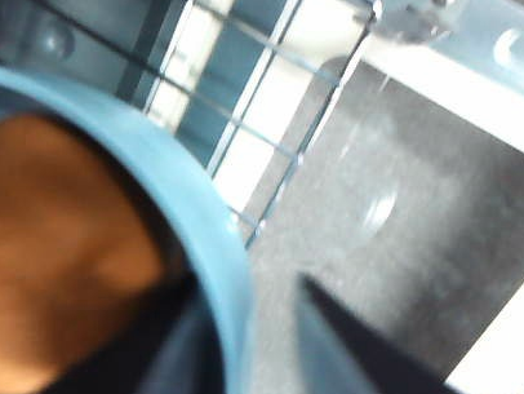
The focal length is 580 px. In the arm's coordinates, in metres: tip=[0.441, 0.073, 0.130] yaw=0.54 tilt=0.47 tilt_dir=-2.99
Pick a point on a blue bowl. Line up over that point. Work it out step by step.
Blue bowl: at (218, 255)
Spot straight below the gripper: (252, 286)
Error right in the picture ~ 0.001 m
Error up in the picture ~ 0.013 m
Picture right, in the arm's axes = (cos(yaw), sin(yaw)) = (cos(0.54), sin(0.54)) = (0.858, 0.514)
Picture up, in the arm's axes = (-sin(yaw), cos(yaw)) = (-0.514, 0.858)
Move = error right * picture right + error up * picture up = 0.001 * (0.858, 0.514) + 0.013 * (-0.514, 0.858) = (-0.006, 0.012) m
Goal = tip + move = (0.441, 0.073) + (-0.006, 0.012) = (0.435, 0.085) m
Length of the move = sqrt((-0.006)**2 + 0.012**2) = 0.013 m
Already lined up (within 0.02 m)? 0.013 < 0.02, so yes
